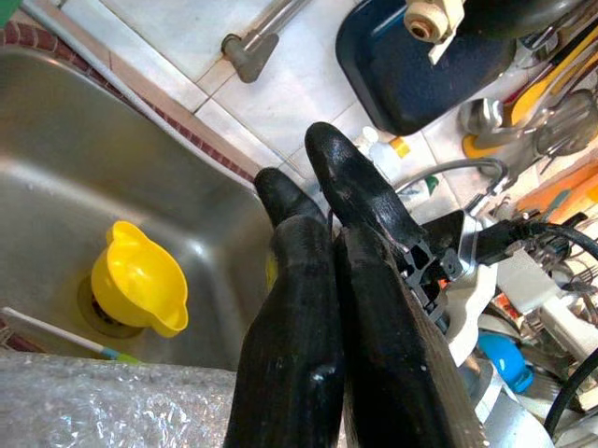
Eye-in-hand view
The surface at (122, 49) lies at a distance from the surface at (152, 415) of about 44 centimetres.
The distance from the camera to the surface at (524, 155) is 94 centimetres.
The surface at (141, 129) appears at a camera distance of 44 centimetres.
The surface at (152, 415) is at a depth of 17 centimetres.
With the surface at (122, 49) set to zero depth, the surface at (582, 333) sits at 36 centimetres.
